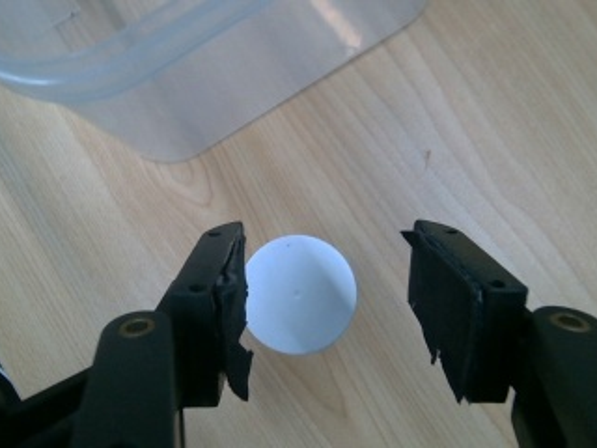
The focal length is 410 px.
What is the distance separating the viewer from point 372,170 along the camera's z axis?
0.639ft

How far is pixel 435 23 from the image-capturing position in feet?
0.669

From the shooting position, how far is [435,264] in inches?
3.47

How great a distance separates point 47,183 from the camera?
0.189m

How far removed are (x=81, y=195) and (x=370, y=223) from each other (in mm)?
137

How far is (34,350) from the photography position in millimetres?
181

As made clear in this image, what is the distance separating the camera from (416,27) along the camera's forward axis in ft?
0.667

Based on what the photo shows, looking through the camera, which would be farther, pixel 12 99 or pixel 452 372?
pixel 12 99

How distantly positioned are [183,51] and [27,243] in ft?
0.453

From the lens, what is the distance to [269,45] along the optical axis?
13.7 cm

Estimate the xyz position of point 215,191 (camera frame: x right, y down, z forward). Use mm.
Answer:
(-39, -15, 191)

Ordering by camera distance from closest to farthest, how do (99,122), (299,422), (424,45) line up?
(99,122) → (299,422) → (424,45)

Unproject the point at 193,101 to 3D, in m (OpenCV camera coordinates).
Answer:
(-0.037, -0.043, 0.141)

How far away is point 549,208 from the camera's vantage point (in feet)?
0.644

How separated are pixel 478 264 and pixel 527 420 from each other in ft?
0.091

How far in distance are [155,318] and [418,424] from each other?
0.520 ft

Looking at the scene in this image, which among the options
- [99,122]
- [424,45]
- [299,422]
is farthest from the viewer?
[424,45]

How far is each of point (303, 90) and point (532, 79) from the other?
11.6 cm

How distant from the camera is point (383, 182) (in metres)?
0.194

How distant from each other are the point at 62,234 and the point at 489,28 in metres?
0.232

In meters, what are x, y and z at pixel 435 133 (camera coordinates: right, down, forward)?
(0.067, -0.044, 0.198)

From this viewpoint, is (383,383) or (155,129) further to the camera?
(383,383)

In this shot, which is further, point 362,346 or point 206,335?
point 362,346
